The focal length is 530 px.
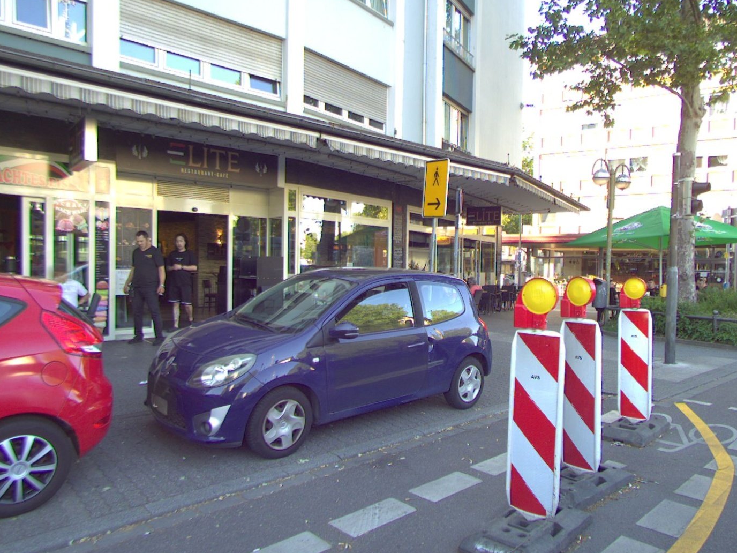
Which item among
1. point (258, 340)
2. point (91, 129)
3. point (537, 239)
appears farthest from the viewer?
point (537, 239)

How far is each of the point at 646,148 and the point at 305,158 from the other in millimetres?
27117

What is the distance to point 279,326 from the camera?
4.61m

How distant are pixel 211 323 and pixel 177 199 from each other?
606 cm

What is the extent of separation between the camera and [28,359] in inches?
131

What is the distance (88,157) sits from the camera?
24.2 ft

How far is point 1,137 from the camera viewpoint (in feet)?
26.1

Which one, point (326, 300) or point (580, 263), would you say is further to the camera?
point (580, 263)

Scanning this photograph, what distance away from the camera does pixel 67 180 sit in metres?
8.49

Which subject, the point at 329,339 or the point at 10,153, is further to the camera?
the point at 10,153

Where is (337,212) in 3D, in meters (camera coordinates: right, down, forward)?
(-0.68, -1.39, 12.04)

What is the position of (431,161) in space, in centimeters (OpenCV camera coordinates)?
(103, -180, 863)

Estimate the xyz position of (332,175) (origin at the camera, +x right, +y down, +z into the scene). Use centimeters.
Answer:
(-79, -216, 1184)

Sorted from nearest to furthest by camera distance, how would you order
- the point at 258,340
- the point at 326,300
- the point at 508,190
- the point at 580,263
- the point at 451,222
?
the point at 258,340
the point at 326,300
the point at 508,190
the point at 451,222
the point at 580,263

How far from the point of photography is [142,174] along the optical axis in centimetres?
988

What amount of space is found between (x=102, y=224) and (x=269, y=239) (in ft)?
11.3

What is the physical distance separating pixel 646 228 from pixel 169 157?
11.9 metres

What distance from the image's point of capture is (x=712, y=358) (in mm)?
8775

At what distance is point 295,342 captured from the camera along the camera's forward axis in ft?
14.4

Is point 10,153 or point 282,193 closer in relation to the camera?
point 10,153

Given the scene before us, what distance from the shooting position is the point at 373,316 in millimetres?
6657

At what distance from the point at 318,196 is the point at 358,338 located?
7.71 metres

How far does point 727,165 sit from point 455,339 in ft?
101
